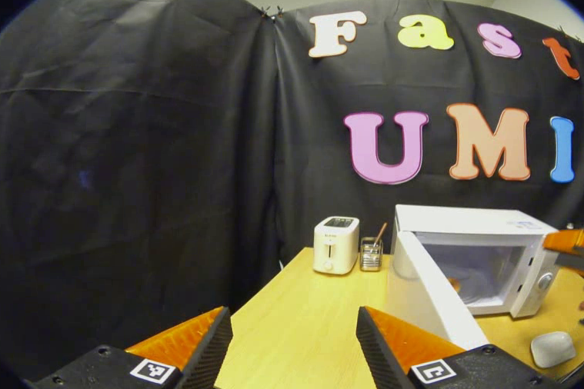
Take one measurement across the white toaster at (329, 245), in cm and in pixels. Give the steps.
Actual span ≈ 13.6 cm
Edge pixels: (313, 245), (357, 246)
Span in pixels = √((357 − 313)² + (246 − 245)²) = 44 px
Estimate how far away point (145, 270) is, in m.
0.507
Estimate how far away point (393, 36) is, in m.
0.741
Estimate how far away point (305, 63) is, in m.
0.898
